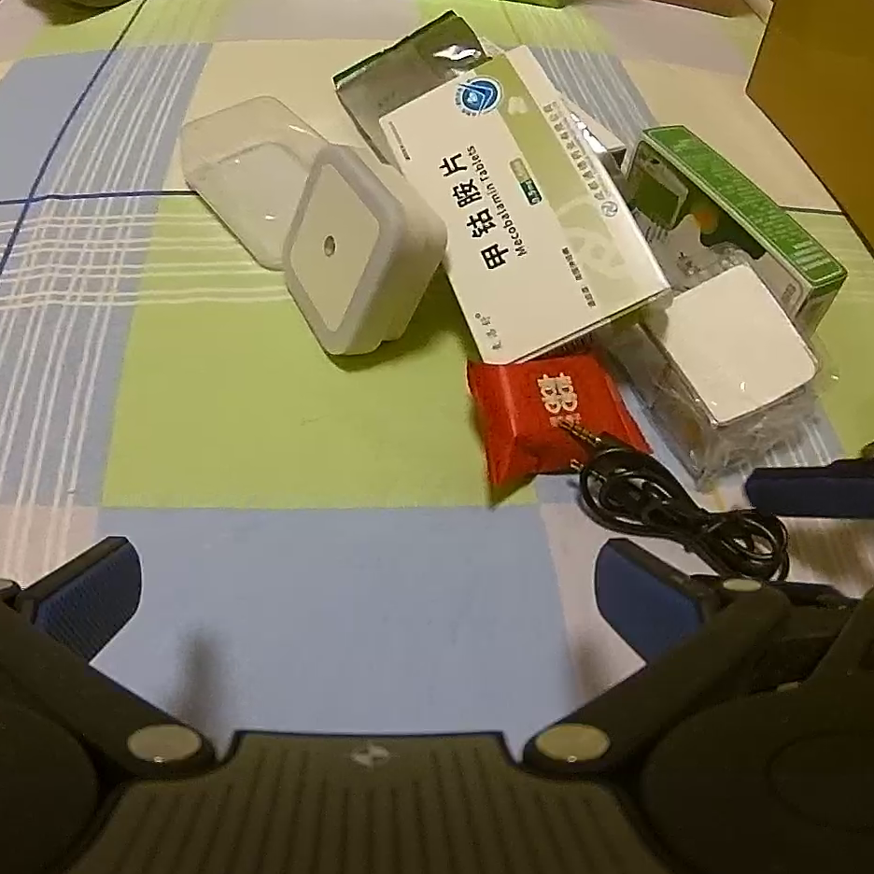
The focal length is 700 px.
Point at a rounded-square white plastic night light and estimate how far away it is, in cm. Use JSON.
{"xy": [360, 258], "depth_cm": 23.5}
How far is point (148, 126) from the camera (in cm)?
36.4
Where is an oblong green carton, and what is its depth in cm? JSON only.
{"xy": [748, 211], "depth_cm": 25.4}
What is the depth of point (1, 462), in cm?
22.9
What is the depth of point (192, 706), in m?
0.184
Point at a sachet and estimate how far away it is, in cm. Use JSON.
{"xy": [547, 416], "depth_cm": 22.5}
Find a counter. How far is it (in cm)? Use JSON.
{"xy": [234, 379], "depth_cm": 25.7}
